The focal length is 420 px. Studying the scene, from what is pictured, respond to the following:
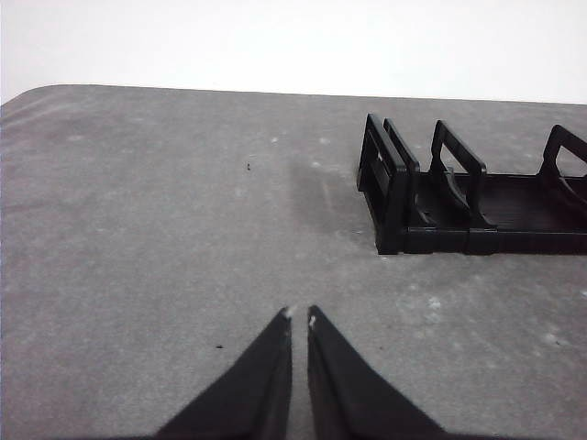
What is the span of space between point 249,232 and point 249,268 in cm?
4.8

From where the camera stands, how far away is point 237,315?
27.8 cm

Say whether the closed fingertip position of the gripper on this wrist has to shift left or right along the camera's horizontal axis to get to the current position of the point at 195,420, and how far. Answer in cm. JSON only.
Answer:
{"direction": "left", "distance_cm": 1.9}

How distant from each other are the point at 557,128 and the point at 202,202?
351 millimetres

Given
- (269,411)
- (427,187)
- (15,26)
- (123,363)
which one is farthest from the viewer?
(15,26)

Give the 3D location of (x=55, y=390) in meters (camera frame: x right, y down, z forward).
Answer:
(-0.133, 0.092, 0.226)

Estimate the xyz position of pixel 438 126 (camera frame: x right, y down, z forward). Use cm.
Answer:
(13.1, -9.0, 39.6)

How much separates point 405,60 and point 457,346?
556 mm

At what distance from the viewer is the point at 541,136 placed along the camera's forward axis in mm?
593

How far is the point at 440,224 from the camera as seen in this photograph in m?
0.37

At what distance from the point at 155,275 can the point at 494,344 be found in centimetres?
23.8

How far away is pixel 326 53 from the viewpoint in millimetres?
682

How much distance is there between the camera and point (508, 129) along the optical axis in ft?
2.00

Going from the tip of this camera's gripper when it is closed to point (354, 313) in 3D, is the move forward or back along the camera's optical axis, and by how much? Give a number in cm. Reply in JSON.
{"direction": "forward", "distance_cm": 16.3}

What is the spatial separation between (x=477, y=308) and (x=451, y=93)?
0.53 m

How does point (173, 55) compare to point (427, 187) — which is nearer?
point (427, 187)

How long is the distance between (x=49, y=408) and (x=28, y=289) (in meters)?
0.10

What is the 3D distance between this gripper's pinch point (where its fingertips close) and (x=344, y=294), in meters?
0.18

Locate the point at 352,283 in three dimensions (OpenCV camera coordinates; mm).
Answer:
(39, 47, 311)

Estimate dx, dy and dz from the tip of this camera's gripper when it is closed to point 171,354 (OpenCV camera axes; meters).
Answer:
(-0.078, 0.050, 0.126)

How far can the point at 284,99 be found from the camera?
2.223 feet

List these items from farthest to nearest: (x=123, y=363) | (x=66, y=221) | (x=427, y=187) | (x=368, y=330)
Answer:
(x=427, y=187)
(x=66, y=221)
(x=368, y=330)
(x=123, y=363)

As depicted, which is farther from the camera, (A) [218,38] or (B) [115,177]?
(A) [218,38]

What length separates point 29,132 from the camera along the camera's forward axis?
1.685 feet

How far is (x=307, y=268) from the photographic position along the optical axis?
0.32 meters

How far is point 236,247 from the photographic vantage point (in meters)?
0.34

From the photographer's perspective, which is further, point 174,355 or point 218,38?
point 218,38
